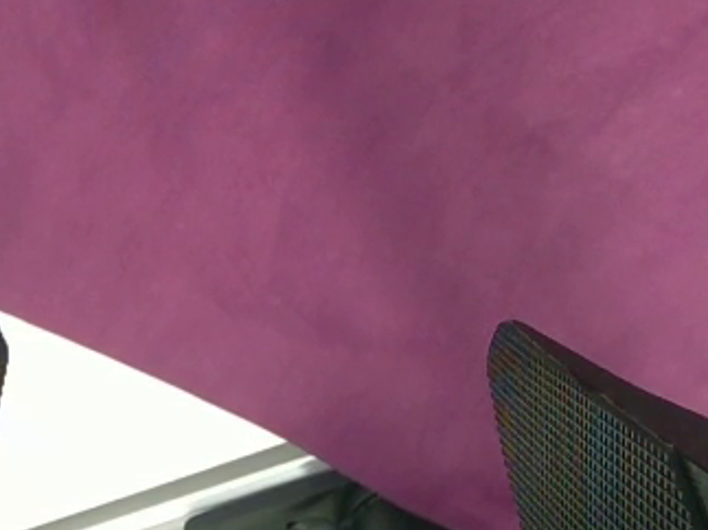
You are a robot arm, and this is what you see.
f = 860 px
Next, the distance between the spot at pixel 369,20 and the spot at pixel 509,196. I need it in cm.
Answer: 8.2
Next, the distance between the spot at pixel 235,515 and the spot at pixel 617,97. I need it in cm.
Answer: 23.5
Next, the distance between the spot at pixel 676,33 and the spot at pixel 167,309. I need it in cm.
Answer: 20.0
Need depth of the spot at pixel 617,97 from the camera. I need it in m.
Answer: 0.290
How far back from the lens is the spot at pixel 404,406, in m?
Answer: 0.358
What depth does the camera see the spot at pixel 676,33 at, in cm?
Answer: 28.0
